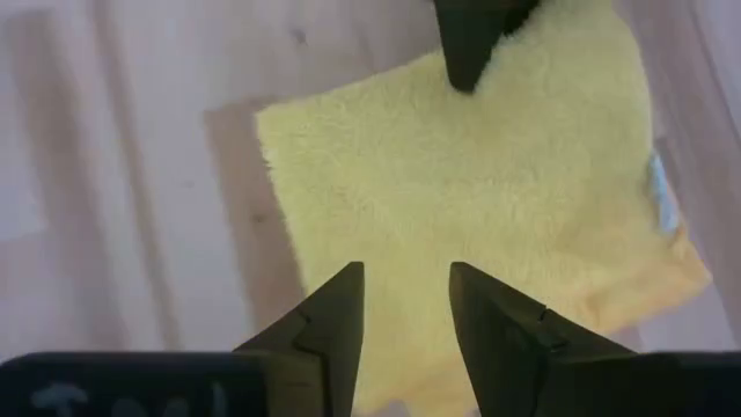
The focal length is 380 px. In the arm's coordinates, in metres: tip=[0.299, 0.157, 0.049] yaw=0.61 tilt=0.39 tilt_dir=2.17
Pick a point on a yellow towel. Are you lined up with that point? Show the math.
Yellow towel: pixel (431, 177)
Going straight down, the gripper lands at: (395, 257)
Offset right in the image ≈ 0.015 m
Offset up in the image ≈ 0.034 m
Image right, in the arm's axes = (cos(yaw), sin(yaw)) = (cos(0.61), sin(0.61)) = (0.820, 0.573)
Image up, in the arm's axes = (-sin(yaw), cos(yaw)) = (-0.573, 0.820)
Move = offset right × image right + offset up × image up = 0.015 × (0.820, 0.573) + 0.034 × (-0.573, 0.820) = (-0.007, 0.036) m
New position = tip + move = (0.299, 0.157) + (-0.007, 0.036) = (0.292, 0.193) m
Distance to move = √((-0.007)² + 0.036²) = 0.037 m
Lined up (within 0.02 m)? 0.037 ≥ 0.02, so no
